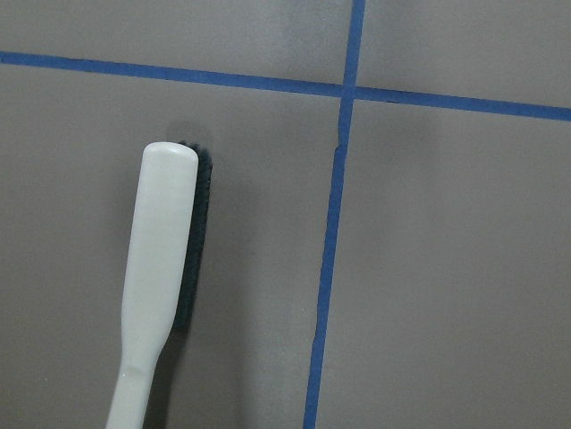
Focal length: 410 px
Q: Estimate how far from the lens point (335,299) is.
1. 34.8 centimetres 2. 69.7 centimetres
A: 1
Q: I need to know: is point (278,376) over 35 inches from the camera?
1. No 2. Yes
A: 1
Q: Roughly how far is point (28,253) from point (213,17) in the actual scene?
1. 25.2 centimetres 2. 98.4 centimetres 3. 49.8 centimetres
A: 1
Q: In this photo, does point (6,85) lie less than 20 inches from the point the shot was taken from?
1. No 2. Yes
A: 2
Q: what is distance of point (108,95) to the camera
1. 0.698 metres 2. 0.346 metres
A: 2
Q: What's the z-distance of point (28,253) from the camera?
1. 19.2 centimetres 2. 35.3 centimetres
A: 2
